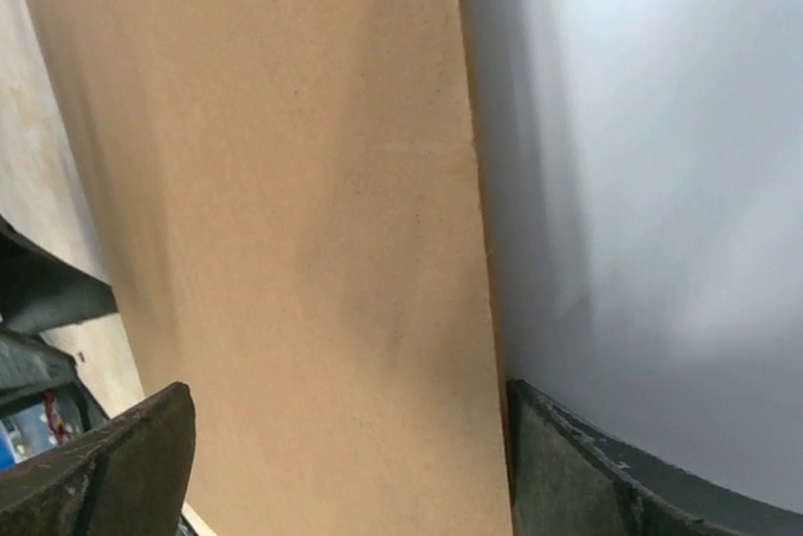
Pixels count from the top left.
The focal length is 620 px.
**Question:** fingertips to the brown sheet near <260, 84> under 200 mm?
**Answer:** Yes

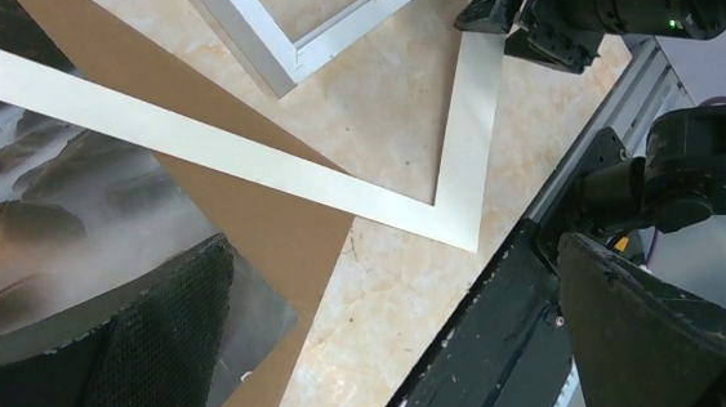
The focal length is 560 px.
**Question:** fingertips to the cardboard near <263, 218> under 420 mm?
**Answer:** Yes

